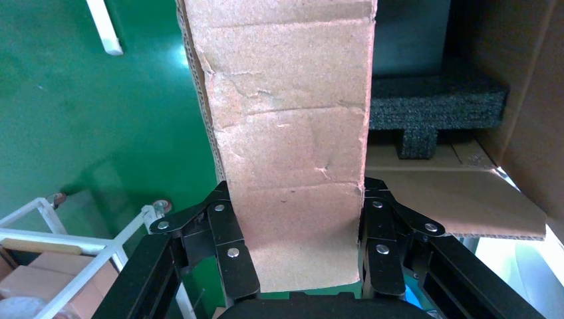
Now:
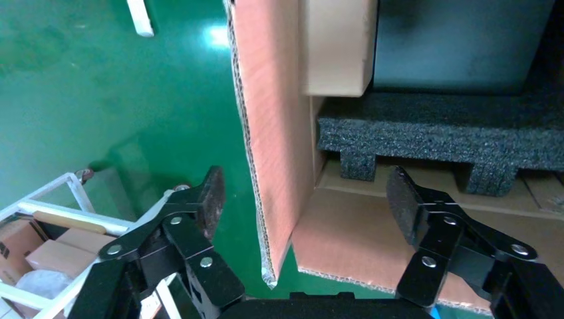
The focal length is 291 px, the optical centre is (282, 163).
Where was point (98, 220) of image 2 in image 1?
[74, 241]
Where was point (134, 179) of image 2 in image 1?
[110, 200]
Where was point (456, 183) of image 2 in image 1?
[397, 152]
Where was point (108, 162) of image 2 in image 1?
[80, 185]
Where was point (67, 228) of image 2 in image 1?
[39, 253]
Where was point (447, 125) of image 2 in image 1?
[378, 98]
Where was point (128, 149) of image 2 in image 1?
[101, 170]
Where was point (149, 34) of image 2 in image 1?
[118, 52]
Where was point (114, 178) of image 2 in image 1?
[88, 200]
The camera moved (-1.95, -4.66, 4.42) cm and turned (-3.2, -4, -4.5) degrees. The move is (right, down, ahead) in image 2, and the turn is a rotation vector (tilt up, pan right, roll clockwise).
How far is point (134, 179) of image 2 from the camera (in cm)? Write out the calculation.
Same point in image 1: (110, 200)
Lens distortion: small
With the camera's turn undone = (110, 200) rotated by (3.2, 4, 4.5) degrees = (135, 170)
Parallax in y = 170 - 179 = -9 px, too small to triangulate
Depth by eye ≈ 160.0 cm
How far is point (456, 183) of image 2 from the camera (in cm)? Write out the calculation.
Same point in image 1: (397, 152)
Lens distortion: small
With the camera's turn undone = (397, 152) rotated by (3.2, 4, 4.5) degrees = (423, 145)
Parallax in y = 145 - 183 = -38 px
Pixels from centre = 145 - 163 = -18 px
Depth = (focal length * move down - pixels from centre * move ahead) / parallax = (291 * (-4.66) - (-18) * 4.42) / (-38) = (-1356.06 - (-79.56)) / (-38) = -1276.5 / (-38) = 33.6 cm
